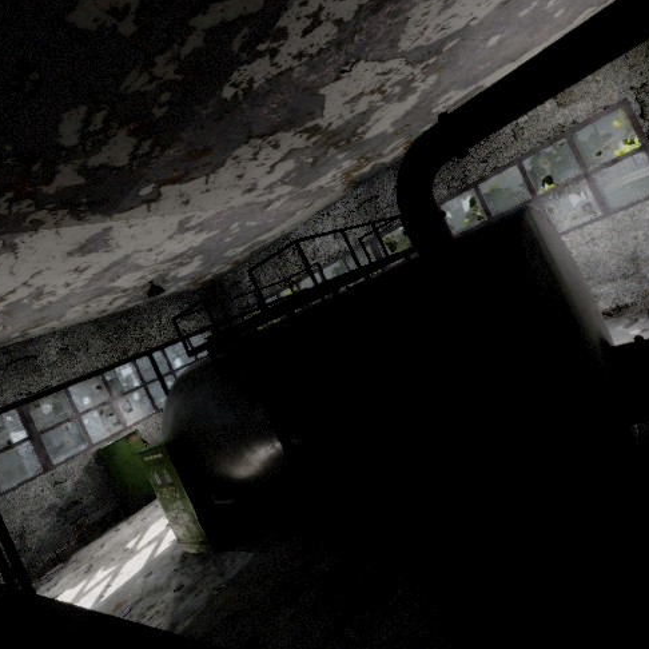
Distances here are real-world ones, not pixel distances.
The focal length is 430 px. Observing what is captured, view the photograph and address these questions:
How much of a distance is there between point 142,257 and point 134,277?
190cm

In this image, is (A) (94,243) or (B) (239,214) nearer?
(A) (94,243)

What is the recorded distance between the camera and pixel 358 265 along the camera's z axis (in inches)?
284

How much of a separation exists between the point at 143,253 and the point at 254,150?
4.83m

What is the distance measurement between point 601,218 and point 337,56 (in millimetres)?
8789

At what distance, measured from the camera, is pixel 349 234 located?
50.8 feet

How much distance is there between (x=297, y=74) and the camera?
6000mm

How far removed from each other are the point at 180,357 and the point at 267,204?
36178mm

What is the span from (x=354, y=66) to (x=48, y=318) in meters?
11.8

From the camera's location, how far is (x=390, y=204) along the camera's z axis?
46.6 ft

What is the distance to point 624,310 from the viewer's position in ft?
37.6

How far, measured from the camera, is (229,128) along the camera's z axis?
6.68 m

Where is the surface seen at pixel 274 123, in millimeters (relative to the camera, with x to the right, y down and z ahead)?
(-874, -3523, 7200)

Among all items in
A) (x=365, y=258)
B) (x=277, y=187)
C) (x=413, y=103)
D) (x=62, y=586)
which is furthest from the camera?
(x=365, y=258)

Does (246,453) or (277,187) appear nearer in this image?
(246,453)

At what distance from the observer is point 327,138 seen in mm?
8970

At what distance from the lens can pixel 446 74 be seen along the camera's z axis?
8457mm

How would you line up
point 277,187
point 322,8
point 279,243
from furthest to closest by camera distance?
point 279,243 > point 277,187 > point 322,8

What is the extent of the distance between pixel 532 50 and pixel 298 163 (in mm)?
5895

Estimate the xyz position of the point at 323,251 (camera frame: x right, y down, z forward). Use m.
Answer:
(-0.03, -2.88, 16.35)

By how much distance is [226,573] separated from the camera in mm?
8165

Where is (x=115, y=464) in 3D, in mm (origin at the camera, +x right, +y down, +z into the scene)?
(-7173, 4709, 15015)

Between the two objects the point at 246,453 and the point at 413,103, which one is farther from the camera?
the point at 413,103
